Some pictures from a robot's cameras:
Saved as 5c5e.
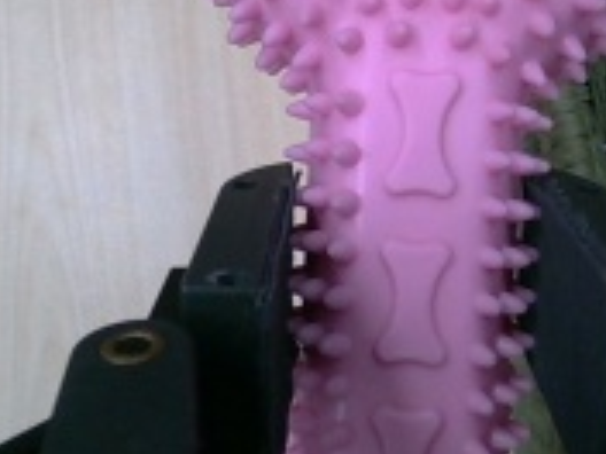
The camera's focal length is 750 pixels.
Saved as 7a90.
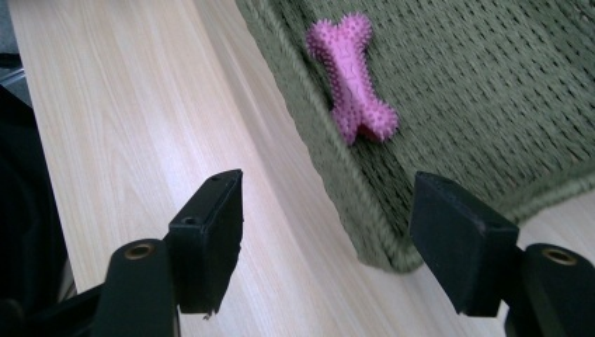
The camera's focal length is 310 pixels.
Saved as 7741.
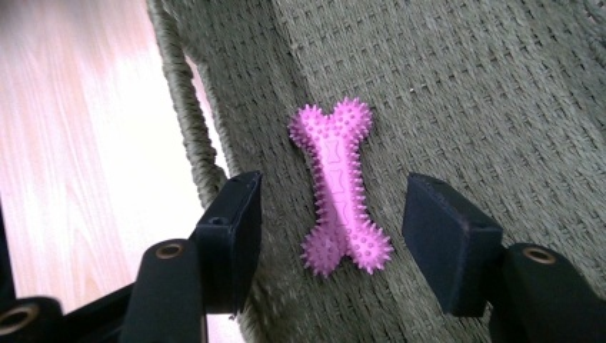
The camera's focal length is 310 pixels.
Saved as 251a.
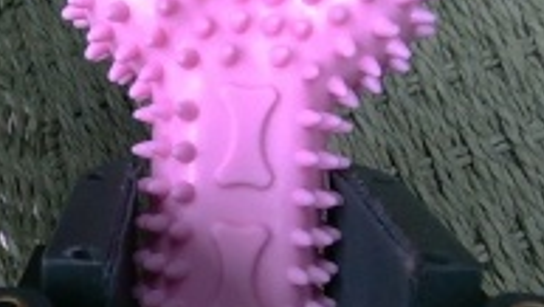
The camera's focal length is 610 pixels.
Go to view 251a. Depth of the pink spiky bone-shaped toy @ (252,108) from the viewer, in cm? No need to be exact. 8 cm from the camera.
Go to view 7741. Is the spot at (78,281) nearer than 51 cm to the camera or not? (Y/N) Y
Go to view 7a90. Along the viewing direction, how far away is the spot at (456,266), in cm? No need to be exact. Estimated at 8 cm.
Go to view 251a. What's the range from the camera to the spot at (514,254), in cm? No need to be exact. It's roughly 18 cm from the lens.
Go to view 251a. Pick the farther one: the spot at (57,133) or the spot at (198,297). It would be the spot at (57,133).
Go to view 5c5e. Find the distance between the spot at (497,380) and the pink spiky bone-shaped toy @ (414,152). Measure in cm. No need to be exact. Estimated: 3 cm.
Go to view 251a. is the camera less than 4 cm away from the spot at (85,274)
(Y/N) N
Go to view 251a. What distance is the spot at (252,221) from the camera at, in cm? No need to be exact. Around 8 cm.
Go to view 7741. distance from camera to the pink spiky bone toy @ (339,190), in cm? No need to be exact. Somewhere near 20 cm.
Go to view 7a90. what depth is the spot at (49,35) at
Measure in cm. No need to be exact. Roughly 34 cm.
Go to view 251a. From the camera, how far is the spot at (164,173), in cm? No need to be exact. About 8 cm.
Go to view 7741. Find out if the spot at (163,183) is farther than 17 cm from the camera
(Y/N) Y
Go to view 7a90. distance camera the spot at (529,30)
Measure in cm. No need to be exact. Its depth is about 27 cm.
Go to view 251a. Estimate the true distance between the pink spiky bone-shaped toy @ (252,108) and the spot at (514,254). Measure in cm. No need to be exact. It's about 12 cm.
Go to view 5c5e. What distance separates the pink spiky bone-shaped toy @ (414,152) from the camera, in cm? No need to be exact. Maybe 8 cm.
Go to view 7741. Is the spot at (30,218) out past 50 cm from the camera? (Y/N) N
